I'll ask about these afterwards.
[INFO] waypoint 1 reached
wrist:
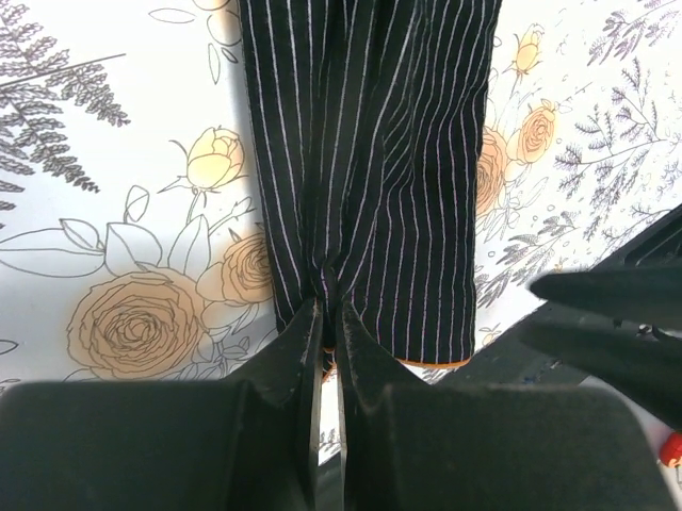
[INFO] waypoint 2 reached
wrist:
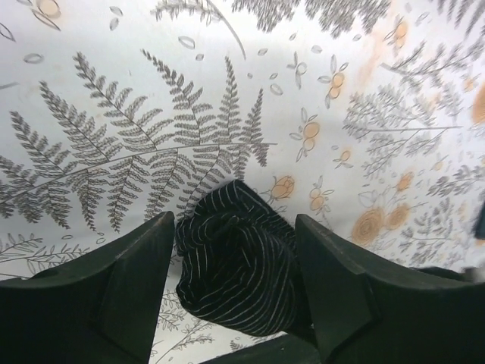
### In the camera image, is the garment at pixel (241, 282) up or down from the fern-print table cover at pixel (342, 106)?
down

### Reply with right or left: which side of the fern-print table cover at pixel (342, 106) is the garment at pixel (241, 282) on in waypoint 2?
left

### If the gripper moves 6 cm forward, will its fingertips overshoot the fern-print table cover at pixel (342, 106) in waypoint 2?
No.

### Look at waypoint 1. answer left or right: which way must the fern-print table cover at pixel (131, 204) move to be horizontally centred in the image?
right

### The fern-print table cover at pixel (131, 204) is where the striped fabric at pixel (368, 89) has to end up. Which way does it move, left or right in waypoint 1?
left

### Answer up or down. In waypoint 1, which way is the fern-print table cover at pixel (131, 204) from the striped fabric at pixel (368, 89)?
down

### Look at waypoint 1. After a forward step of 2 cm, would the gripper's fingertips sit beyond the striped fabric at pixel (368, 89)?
No.

